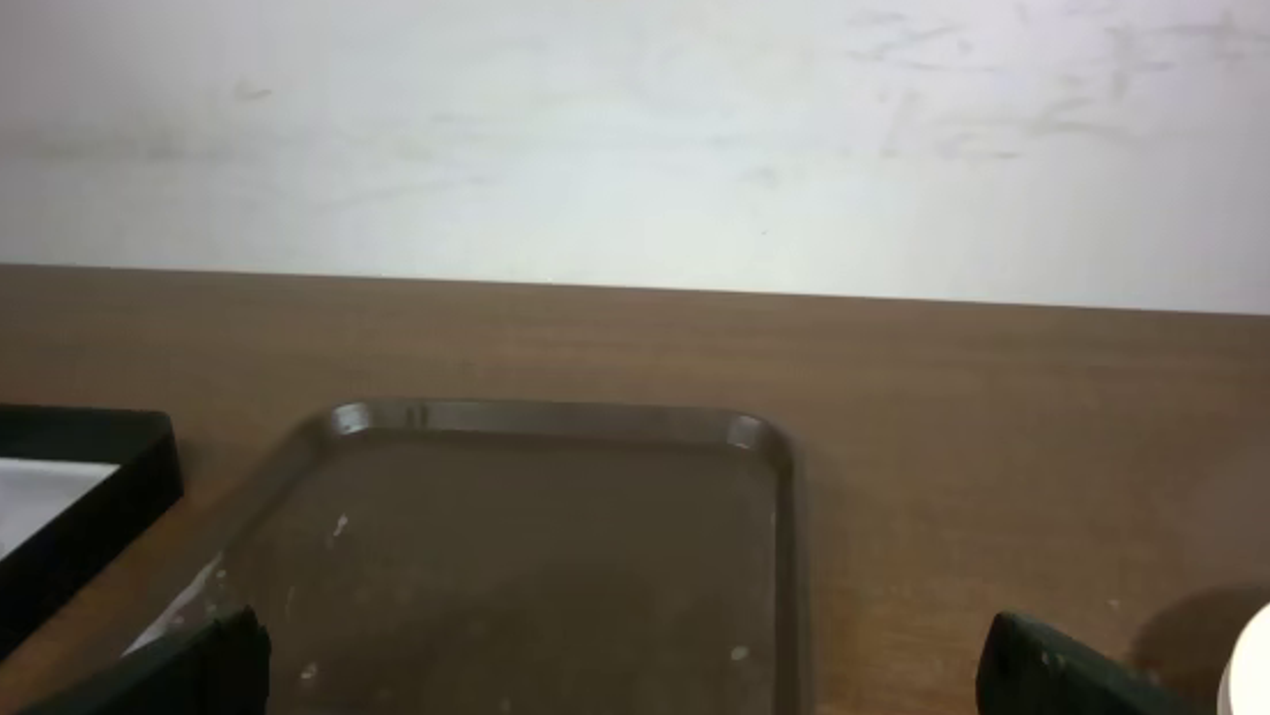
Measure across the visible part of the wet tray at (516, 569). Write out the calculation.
Actual size ≈ 28.8 cm
Edges: (185, 592), (802, 596)
Size in the image = sqrt((802 - 185)^2 + (596 - 592)^2) = 617 px
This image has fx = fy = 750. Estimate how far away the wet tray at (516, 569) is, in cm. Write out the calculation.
Distance from the camera = focal length * actual size / size in the image = 750 * 28.8 / 617 = 35.0 cm
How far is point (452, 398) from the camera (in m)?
0.473
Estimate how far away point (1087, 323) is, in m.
0.550
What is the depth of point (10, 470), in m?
0.452
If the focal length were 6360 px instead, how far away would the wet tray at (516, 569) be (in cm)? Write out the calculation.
Distance from the camera = focal length * actual size / size in the image = 6360 * 28.8 / 617 = 296.9 cm
